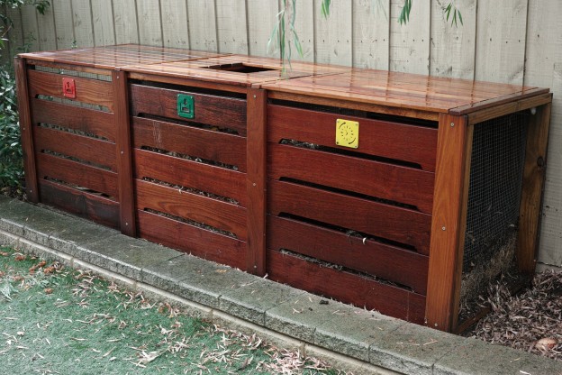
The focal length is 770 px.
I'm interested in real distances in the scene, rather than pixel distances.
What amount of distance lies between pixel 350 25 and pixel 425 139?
1219 millimetres

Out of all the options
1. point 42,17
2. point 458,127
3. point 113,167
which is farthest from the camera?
point 42,17

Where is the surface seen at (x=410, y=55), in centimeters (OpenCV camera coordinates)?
(63, -64, 375)

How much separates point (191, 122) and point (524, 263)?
176cm

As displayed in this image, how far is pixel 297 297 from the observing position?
135 inches

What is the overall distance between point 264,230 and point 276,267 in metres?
0.19

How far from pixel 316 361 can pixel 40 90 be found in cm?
257

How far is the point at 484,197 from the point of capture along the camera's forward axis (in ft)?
10.5

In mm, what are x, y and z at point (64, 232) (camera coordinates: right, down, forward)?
(-1221, 251, 4336)

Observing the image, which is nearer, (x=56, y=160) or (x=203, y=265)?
(x=203, y=265)

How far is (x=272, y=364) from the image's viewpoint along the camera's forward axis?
3143 millimetres

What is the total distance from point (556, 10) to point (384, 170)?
1.03 metres

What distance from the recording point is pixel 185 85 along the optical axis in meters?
3.80

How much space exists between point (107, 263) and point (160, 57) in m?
1.24

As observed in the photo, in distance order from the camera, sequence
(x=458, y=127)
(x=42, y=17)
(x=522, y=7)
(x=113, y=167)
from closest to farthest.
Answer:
(x=458, y=127) < (x=522, y=7) < (x=113, y=167) < (x=42, y=17)

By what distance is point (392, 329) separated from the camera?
3.09m

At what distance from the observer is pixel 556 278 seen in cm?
351

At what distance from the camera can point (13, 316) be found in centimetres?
362

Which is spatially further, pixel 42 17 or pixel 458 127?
pixel 42 17

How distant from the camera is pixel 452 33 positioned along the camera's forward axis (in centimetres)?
357

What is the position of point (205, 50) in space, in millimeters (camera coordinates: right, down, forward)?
(-462, -844, 4723)

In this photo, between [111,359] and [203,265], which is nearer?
[111,359]

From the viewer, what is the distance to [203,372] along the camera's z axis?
3.10 metres
